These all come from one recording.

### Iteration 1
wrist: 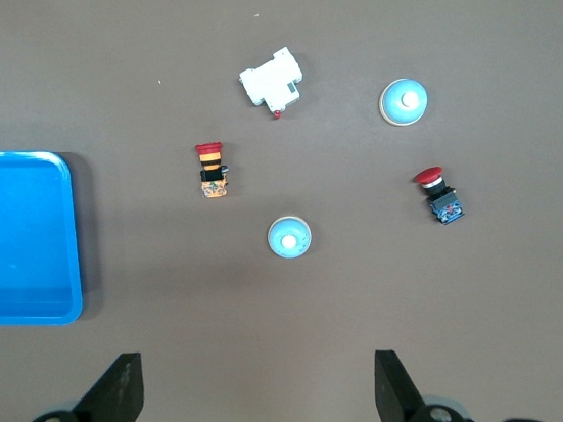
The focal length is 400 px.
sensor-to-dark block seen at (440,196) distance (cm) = 55.4
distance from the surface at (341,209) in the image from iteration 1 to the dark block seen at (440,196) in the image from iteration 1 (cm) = 14.0
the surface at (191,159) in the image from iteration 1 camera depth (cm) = 58.6

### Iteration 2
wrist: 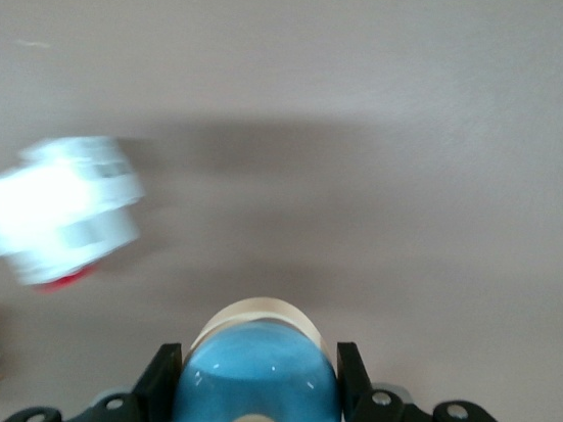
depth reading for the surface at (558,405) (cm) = 24.6
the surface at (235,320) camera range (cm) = 14.4
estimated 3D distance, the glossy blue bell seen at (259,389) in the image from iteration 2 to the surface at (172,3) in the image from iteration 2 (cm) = 21.1

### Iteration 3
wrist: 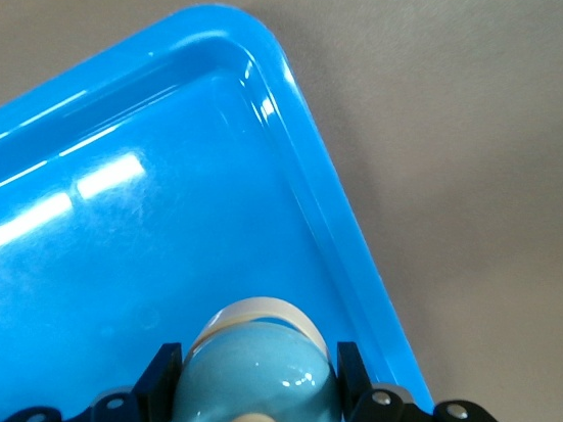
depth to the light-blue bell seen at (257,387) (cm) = 12.4

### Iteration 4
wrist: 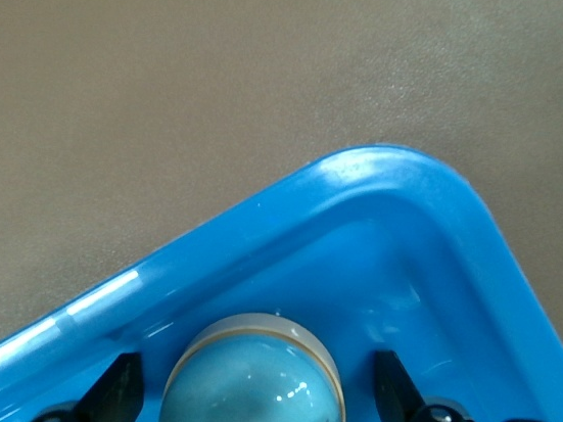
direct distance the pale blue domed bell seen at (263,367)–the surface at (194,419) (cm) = 2.4
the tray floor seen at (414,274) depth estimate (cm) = 14.1
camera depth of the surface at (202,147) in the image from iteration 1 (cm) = 55.7
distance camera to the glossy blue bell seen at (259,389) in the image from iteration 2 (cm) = 12.2
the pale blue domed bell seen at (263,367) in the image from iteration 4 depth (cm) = 11.5
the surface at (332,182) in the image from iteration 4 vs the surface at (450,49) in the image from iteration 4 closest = surface at (332,182) in the image from iteration 4
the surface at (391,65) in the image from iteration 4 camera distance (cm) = 14.3
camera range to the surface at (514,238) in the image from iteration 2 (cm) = 22.9
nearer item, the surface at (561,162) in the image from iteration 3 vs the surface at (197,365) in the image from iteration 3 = surface at (197,365) in the image from iteration 3
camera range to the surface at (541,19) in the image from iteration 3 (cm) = 19.2
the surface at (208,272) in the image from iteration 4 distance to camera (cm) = 11.6
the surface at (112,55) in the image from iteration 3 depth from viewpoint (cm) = 17.8
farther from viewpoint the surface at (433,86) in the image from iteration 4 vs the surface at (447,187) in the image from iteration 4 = surface at (433,86) in the image from iteration 4
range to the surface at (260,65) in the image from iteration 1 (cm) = 56.2
